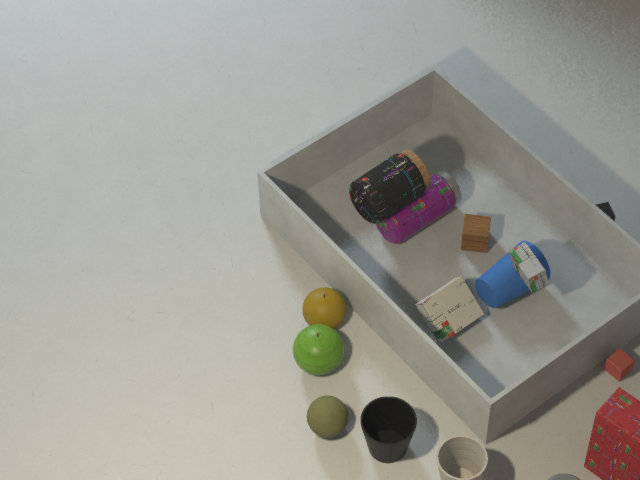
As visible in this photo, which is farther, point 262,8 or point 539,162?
point 262,8

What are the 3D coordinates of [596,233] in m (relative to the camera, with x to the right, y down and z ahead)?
(0.470, -0.011, 2.747)

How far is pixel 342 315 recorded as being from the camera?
2.681m

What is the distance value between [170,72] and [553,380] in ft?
3.252

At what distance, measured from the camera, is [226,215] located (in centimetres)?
287.0

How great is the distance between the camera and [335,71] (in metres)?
3.081

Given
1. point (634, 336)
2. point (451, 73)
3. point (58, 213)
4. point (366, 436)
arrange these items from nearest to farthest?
point (366, 436), point (634, 336), point (58, 213), point (451, 73)

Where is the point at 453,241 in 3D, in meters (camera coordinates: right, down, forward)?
(0.233, 0.003, 2.823)

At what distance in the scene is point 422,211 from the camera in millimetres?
2790

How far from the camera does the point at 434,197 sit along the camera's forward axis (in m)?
2.801

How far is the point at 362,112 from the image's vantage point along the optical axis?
285.4 centimetres

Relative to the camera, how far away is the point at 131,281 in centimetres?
278.5

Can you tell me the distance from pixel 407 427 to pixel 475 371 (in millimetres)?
175

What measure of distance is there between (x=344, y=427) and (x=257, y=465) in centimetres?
15.0

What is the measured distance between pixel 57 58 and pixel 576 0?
1022 millimetres

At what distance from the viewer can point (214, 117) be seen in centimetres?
301.4

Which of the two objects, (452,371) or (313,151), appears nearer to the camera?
(452,371)

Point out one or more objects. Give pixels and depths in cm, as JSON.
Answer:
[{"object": "cube", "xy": [619, 364], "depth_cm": 262.6}]
